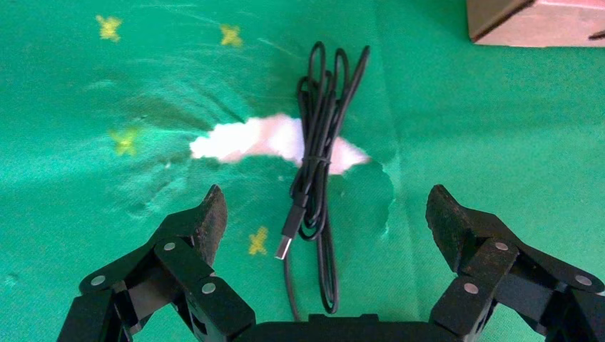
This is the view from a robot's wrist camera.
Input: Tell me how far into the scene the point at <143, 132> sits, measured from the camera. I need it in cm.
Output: Around 19.9 cm.
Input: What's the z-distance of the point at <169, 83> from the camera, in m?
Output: Around 0.205 m.
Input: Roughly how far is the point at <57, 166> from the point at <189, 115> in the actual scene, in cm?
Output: Around 8.6 cm.
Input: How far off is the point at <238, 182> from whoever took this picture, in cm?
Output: Around 21.0 cm.
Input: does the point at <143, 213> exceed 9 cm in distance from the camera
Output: Yes.
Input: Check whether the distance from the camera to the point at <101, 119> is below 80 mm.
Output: No.
